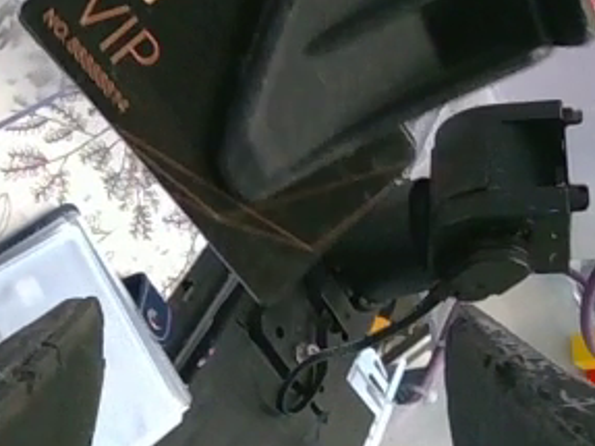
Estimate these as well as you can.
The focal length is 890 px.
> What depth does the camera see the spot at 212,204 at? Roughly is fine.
~19 centimetres
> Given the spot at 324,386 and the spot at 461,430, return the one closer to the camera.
the spot at 461,430
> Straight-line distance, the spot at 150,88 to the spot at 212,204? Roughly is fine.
~3 centimetres
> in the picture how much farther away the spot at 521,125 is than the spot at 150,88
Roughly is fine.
~26 centimetres
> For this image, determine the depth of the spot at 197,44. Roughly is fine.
~19 centimetres
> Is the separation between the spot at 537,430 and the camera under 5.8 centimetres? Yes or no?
no
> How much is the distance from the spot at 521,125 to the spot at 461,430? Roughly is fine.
~34 centimetres
